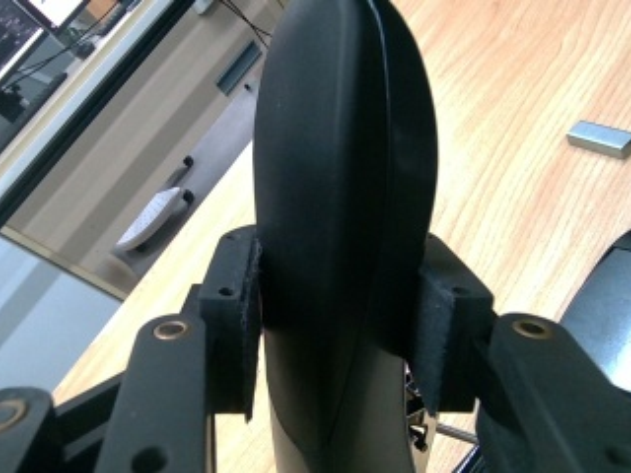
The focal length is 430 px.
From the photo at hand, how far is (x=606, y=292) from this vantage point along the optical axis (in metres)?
0.22

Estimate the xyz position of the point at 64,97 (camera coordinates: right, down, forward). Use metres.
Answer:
(-0.717, -0.397, 1.159)

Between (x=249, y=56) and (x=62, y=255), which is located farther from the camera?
(x=249, y=56)

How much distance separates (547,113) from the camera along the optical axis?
318 mm

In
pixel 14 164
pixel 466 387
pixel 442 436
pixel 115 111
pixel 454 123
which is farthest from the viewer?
pixel 115 111

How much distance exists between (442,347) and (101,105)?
112.5cm

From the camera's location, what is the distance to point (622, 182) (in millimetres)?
259

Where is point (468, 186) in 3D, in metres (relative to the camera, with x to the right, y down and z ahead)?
(0.110, -0.037, 0.321)

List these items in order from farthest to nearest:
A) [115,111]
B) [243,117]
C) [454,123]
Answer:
[243,117]
[115,111]
[454,123]

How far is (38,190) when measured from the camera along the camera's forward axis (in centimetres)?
122.8

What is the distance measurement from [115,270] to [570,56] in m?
1.69

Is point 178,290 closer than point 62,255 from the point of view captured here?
Yes

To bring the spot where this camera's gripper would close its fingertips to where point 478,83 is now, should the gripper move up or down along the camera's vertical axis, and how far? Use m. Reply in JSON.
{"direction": "up", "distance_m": 0.138}

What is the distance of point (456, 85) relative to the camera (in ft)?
1.29

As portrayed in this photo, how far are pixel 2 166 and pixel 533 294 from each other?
52.93 inches

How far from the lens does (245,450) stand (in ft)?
0.99

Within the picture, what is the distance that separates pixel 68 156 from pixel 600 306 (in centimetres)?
140.4

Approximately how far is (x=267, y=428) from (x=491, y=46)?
37.4cm

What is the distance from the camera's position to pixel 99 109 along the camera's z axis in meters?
1.00

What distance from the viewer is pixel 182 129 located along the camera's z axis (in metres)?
1.47

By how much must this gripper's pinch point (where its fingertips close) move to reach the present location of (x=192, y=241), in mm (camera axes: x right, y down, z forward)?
(-152, -1, 400)

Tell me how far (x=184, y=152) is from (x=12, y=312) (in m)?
0.75

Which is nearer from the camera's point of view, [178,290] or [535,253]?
[535,253]

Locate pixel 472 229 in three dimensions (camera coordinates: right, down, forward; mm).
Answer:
(105, -5, 299)

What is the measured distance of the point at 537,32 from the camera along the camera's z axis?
370 millimetres

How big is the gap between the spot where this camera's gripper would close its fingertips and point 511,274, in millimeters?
191

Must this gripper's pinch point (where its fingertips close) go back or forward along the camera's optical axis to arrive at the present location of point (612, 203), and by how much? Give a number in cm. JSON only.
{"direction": "forward", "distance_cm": 14.1}
